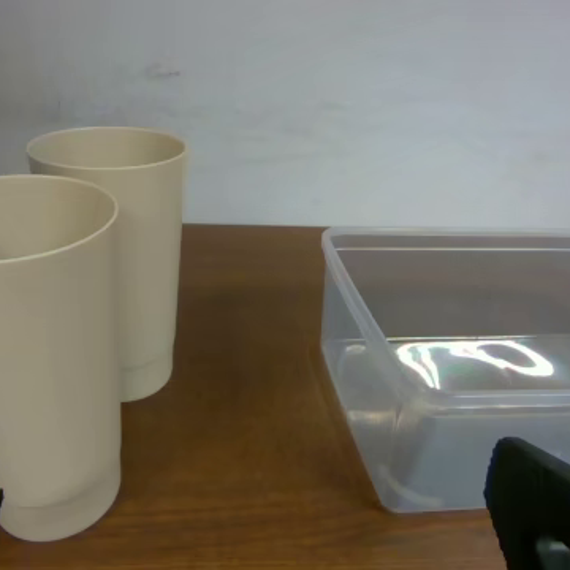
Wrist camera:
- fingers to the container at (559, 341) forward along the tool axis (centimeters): 31
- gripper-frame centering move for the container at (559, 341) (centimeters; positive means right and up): 27, -17
